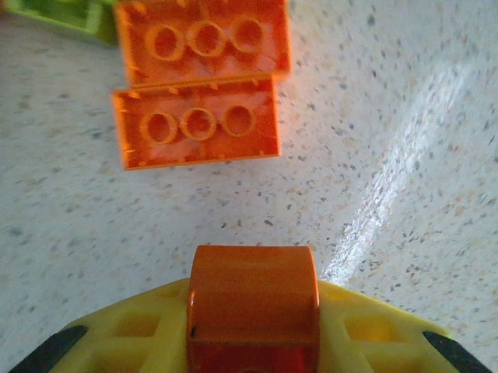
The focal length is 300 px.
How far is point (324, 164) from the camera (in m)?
0.14
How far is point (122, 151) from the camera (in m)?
0.12
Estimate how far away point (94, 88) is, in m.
0.14
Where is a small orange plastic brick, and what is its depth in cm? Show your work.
Location: (253, 314)
Endpoints: (187, 309), (318, 309)
Apparent size = 318 − 187 = 131 px
True size ≈ 3.1 cm
Depth = focal length × true size ÷ apparent size = 300 × 3.1 ÷ 131 = 7.1 cm
